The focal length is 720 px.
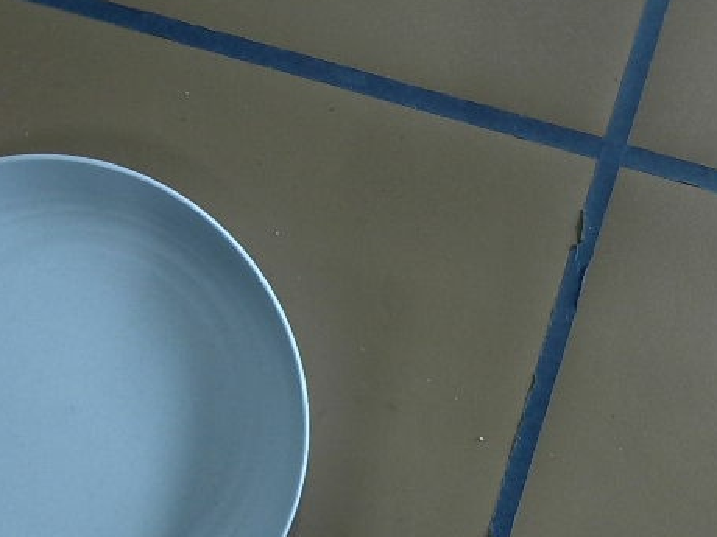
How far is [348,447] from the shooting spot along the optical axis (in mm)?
328

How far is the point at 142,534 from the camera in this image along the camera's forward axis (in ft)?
1.088

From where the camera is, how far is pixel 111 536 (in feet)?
1.093

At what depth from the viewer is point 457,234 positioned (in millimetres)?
321

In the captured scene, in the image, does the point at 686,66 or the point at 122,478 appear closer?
the point at 686,66

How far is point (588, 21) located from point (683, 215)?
0.097 meters

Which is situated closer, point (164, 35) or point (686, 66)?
point (686, 66)

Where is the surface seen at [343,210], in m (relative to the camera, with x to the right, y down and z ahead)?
(-0.006, -0.026, 0.327)

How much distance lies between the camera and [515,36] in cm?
31.8

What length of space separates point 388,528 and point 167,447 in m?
0.106

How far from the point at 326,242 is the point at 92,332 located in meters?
0.112

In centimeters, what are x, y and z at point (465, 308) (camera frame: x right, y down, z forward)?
(4.8, 1.8, 32.1)

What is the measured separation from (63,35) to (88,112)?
3.7 centimetres

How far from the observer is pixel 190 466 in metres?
0.330

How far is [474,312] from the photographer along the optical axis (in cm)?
32.1

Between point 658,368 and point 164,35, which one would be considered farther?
point 164,35

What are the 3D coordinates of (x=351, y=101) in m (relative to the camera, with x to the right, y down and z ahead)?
(-0.003, -0.075, 0.326)

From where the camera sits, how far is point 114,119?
0.338 metres

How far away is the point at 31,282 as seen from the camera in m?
0.333

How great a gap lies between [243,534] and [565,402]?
15.3cm

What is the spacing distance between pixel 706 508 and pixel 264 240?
23.3cm
